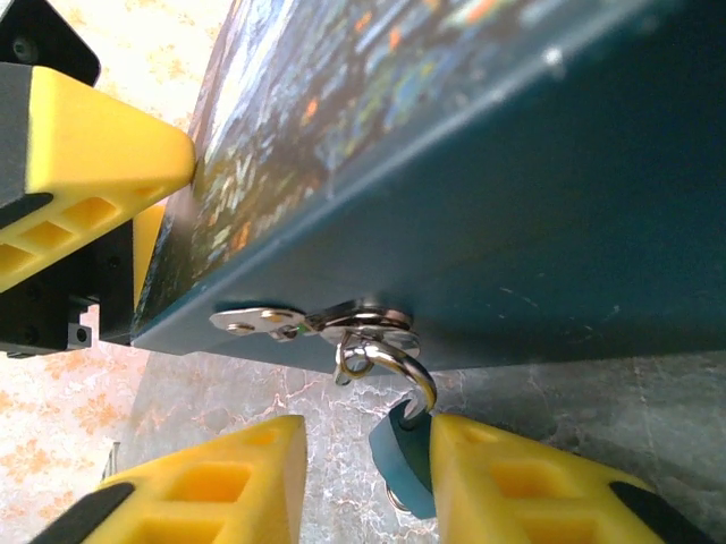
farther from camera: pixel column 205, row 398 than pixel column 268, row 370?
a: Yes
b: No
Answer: a
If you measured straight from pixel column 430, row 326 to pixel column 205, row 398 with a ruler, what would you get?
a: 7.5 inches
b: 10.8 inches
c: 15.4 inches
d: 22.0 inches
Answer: b
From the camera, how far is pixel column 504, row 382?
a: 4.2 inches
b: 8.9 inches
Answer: a
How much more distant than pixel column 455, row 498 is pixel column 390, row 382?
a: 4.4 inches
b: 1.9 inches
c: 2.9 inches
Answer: c
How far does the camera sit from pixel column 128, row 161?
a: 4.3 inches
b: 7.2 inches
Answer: a
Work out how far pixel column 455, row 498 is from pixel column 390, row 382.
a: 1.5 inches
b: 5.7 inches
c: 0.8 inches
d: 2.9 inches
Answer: d
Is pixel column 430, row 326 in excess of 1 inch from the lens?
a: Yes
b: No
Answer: a
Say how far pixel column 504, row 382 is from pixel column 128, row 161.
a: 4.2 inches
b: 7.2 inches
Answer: a
